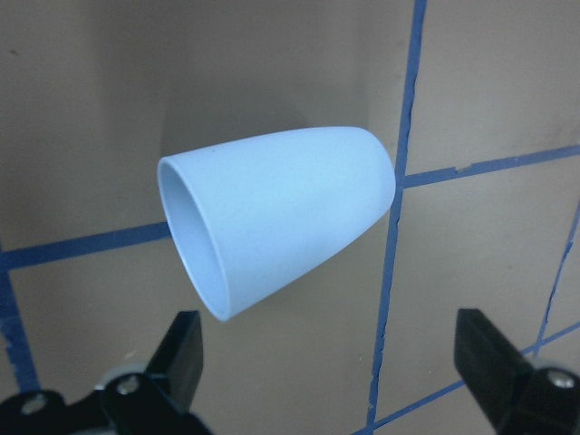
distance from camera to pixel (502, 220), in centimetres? Close to 37.0 centimetres.
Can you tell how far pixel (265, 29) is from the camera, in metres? That's 0.217 metres.
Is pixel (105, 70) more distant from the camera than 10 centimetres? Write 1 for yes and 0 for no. 1
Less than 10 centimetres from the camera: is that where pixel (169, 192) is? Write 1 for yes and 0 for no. 0
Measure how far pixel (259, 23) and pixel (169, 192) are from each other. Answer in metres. ~0.097 metres
